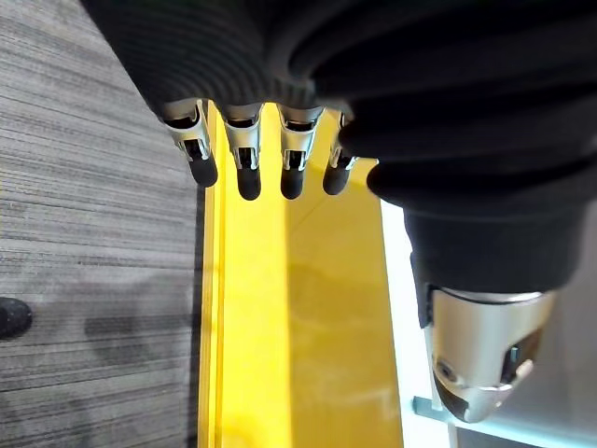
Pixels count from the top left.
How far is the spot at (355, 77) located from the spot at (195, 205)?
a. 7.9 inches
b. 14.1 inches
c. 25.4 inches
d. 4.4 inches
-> c
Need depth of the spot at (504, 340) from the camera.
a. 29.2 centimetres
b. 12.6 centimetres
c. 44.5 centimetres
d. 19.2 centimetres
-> b
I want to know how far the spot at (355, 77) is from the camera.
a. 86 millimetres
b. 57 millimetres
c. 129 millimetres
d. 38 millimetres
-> b
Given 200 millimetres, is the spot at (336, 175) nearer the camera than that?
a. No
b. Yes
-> b
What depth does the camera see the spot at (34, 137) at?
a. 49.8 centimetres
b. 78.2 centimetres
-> a
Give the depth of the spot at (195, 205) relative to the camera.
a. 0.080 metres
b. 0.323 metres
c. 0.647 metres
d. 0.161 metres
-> c
